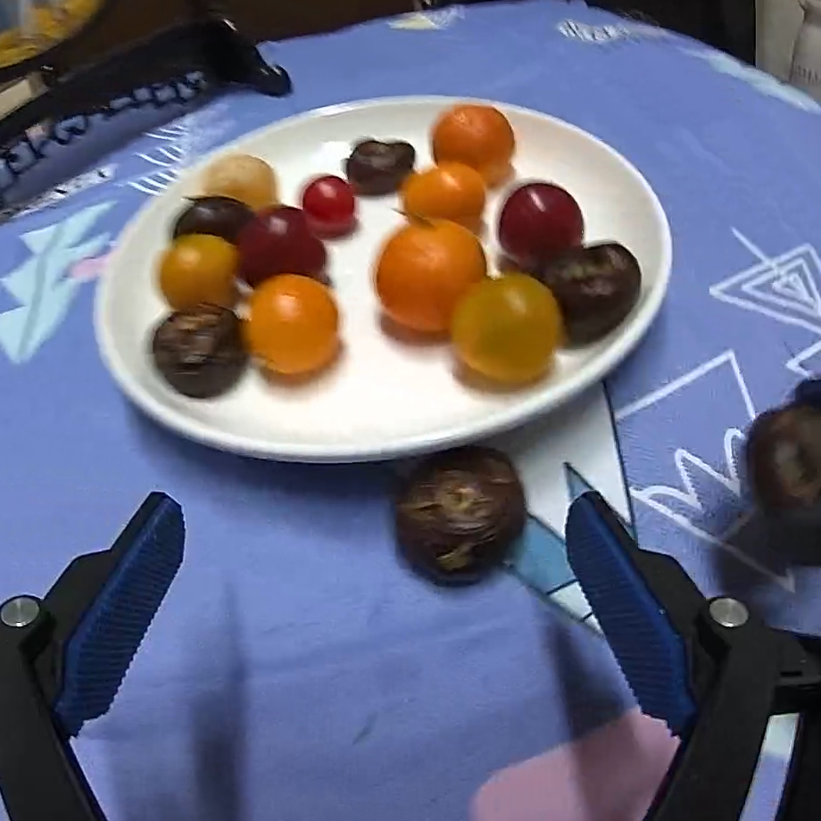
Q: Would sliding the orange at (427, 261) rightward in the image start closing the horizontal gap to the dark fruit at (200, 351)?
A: no
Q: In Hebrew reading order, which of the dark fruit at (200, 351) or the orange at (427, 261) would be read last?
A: the dark fruit
